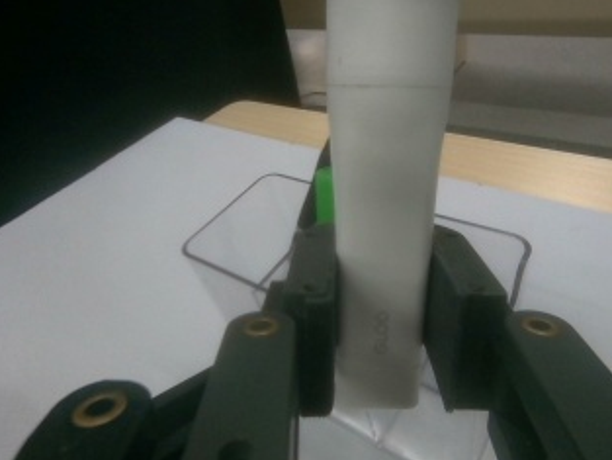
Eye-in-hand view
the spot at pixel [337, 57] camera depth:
7.3 cm
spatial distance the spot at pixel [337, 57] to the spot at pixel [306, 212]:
11.4 cm
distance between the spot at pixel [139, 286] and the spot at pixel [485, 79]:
203.2 cm
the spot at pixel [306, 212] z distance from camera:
18.4 cm
